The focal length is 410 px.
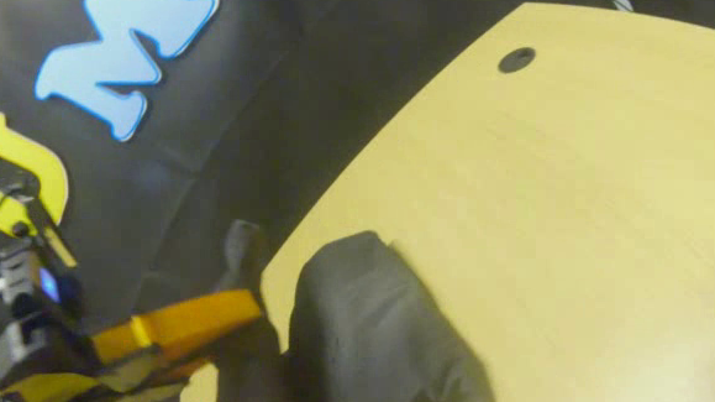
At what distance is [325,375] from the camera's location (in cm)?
29.5

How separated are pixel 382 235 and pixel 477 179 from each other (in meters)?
0.135

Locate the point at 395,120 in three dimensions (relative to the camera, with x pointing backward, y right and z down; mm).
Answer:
(-631, 57, -148)

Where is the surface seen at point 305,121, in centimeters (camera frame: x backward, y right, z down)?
(-76.4, -10.5, -17.7)

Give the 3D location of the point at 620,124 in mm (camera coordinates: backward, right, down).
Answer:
(-270, 207, -83)

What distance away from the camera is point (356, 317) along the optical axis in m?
0.308

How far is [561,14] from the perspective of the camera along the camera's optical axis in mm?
456

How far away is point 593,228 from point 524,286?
0.230 feet

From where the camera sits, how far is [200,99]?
70.9cm

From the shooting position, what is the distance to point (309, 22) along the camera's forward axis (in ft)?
2.223

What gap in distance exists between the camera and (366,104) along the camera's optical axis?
763 millimetres

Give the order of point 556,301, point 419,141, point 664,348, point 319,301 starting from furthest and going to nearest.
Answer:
1. point 419,141
2. point 319,301
3. point 556,301
4. point 664,348

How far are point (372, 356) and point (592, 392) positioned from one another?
161 mm

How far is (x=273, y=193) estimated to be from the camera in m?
0.815

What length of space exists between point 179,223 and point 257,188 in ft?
0.642

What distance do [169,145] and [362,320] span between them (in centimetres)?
62.9

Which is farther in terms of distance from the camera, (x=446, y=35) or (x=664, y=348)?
(x=446, y=35)

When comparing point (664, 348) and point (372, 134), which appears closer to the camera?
point (664, 348)

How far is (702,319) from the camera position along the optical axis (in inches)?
5.63

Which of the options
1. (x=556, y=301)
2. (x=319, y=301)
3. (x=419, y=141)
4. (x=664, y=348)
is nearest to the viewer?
(x=664, y=348)

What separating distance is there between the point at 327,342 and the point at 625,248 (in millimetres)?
244

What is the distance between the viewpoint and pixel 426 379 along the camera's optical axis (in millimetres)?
235

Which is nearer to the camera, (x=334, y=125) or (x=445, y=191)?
(x=445, y=191)
